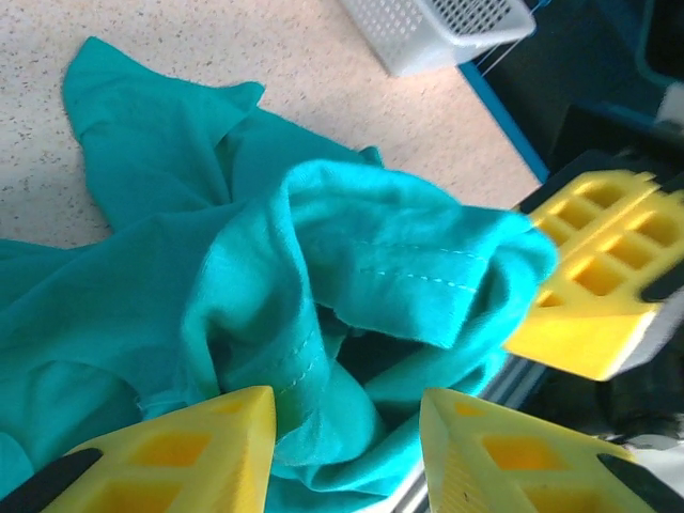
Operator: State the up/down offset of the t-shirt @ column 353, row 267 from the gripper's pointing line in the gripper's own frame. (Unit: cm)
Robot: Up: 2.3 centimetres.
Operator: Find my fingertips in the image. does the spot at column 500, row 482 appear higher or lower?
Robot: Lower.
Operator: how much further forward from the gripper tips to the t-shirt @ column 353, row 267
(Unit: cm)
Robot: 2.5 centimetres.
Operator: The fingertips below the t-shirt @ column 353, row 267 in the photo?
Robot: Yes.
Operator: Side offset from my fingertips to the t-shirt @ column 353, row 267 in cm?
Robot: Right: 0.1 centimetres.
